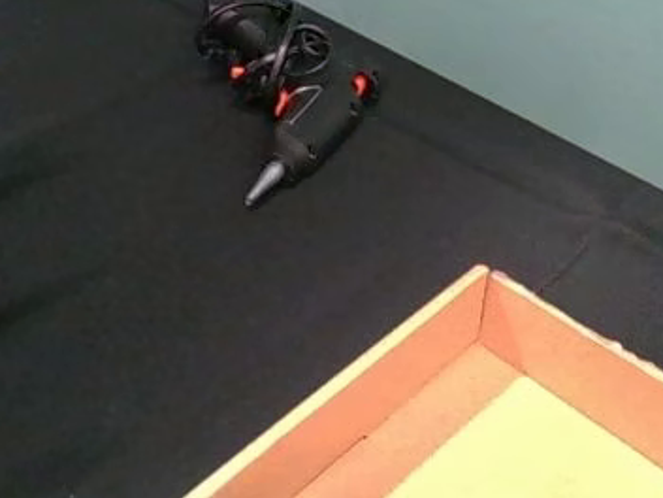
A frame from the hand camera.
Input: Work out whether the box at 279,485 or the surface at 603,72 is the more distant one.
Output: surface at 603,72
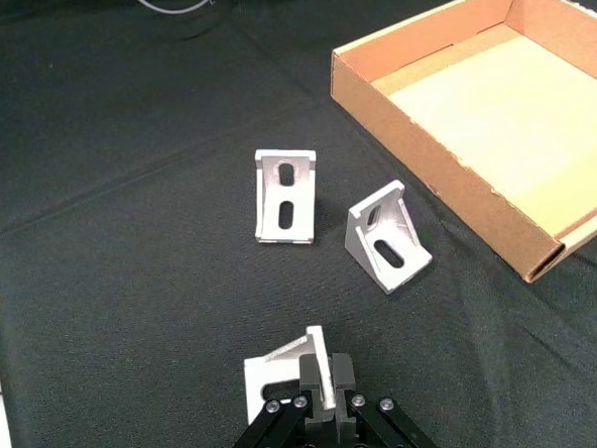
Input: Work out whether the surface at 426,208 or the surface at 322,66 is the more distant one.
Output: surface at 322,66
